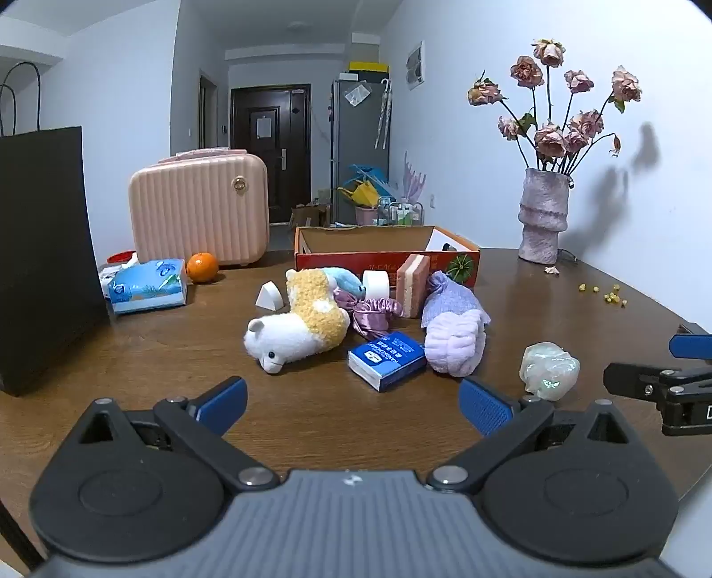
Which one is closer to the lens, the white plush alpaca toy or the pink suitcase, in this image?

The white plush alpaca toy.

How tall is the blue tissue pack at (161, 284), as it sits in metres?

0.060 meters.

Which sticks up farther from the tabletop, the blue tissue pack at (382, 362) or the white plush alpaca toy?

The white plush alpaca toy.

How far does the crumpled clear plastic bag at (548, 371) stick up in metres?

0.055 meters.

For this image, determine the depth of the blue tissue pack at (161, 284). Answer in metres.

0.470 meters.

